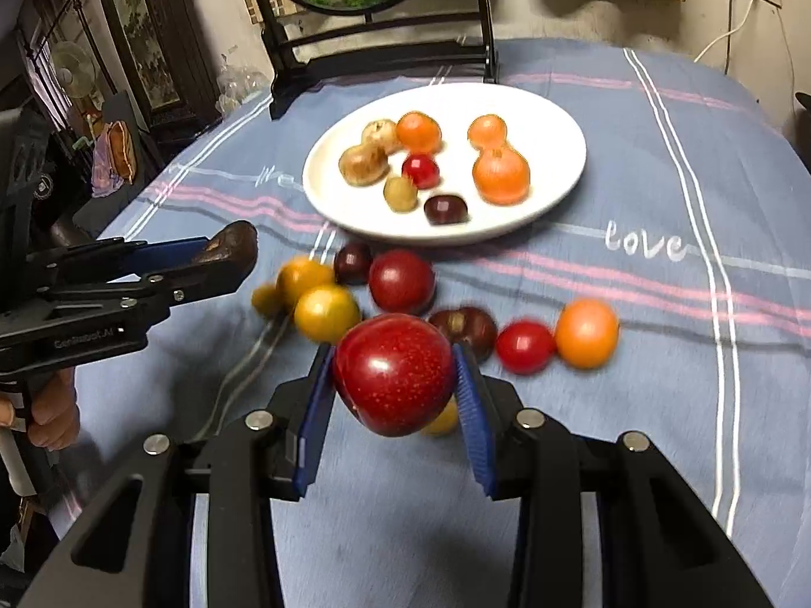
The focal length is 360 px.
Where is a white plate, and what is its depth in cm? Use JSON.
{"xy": [547, 136], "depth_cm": 30.9}
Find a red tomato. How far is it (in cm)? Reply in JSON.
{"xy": [524, 344], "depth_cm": 17.7}
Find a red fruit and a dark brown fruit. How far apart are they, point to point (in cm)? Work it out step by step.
Red fruit: at (393, 365), depth ≈ 9.3 cm
Dark brown fruit: at (354, 261), depth ≈ 25.0 cm
Gap across the image ≈ 3.9 cm
Depth gap = 25.0 − 9.3 = 15.7 cm
Straight-line distance = √(gap across the image² + depth gap²) = √(3.9² + 15.7²) = 16.2 cm
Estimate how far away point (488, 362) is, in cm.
19.9
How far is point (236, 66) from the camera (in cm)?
136.2
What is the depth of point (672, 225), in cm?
21.9
